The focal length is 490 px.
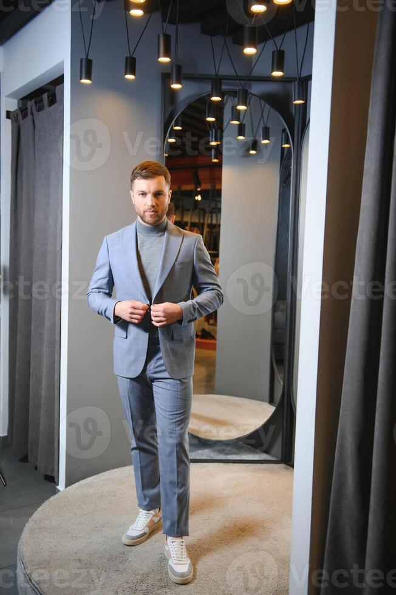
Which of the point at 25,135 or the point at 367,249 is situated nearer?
the point at 367,249

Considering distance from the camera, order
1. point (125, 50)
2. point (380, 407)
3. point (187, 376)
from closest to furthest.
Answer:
point (380, 407) → point (187, 376) → point (125, 50)

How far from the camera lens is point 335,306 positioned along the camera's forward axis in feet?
4.78

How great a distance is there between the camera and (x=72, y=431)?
9.21 feet

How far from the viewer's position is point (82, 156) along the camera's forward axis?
2750 mm

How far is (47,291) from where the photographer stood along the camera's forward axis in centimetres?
304

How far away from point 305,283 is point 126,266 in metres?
0.88

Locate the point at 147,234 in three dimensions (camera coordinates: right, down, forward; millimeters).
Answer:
(-213, -268, 2104)

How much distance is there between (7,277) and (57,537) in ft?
6.55

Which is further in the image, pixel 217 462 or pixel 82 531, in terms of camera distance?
pixel 217 462

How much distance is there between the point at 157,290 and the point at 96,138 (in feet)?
4.02

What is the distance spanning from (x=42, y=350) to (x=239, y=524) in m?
1.61

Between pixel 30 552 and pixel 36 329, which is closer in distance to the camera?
pixel 30 552

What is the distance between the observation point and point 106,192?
2.82 meters

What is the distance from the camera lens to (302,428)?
1.47 metres

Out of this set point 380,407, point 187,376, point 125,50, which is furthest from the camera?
point 125,50

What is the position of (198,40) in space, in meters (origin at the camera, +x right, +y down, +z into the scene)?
(0.00, -1.52, 2.92)

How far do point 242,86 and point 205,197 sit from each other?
699 mm

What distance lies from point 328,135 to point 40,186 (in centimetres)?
222

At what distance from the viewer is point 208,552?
2102 mm

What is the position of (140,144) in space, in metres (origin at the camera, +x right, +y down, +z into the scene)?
(-0.33, -0.89, 2.87)

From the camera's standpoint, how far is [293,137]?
9.54 ft

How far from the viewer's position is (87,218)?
2.79m
